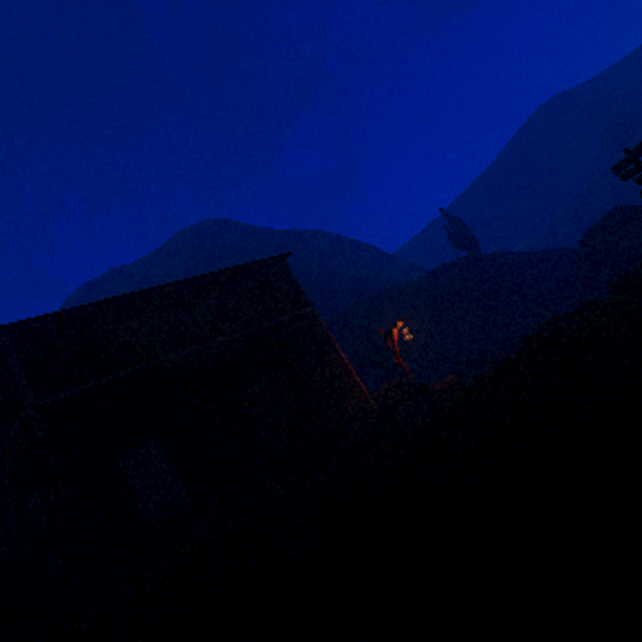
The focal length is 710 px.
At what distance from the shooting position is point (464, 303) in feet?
131

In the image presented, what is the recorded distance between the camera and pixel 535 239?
80317mm

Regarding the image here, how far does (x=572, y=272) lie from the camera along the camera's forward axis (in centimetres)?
4336

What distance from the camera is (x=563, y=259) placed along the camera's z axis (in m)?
44.3

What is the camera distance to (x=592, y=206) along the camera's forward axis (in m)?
71.5

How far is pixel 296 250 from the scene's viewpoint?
211ft

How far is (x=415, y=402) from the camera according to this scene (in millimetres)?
24732
